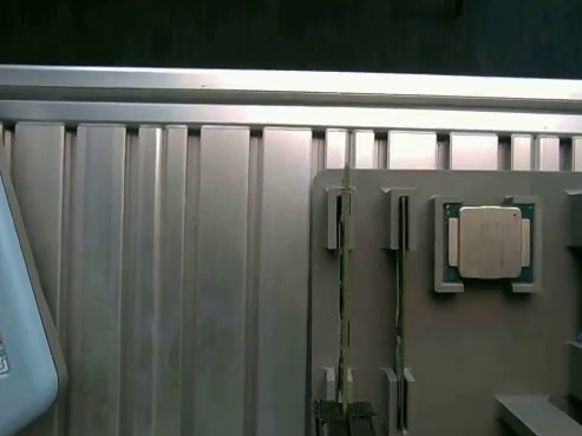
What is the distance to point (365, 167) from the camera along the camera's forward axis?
0.295m

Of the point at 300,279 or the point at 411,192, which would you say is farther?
the point at 300,279

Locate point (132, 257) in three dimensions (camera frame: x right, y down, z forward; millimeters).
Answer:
(-100, 25, 302)

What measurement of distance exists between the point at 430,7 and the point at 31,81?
1090 millimetres

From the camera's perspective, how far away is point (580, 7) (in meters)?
1.154

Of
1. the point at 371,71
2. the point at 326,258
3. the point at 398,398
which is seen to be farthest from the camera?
the point at 371,71

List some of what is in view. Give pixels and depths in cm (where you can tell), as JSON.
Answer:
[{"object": "grey holder", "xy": [476, 349], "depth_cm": 27.8}, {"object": "processor", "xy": [489, 242], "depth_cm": 26.7}, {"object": "ram", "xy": [346, 291]}]

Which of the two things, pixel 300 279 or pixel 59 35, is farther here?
pixel 59 35

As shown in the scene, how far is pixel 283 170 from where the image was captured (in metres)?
0.299

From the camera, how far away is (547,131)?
290 millimetres

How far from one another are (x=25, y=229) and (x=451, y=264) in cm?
26.7

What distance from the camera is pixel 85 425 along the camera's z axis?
298 millimetres

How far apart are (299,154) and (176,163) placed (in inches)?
3.09

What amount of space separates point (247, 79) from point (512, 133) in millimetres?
174

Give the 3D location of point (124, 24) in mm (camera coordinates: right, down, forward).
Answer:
(-407, -476, 1182)

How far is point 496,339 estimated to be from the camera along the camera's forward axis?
0.911 ft

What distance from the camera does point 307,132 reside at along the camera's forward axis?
0.299 m

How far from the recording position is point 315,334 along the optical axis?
287mm
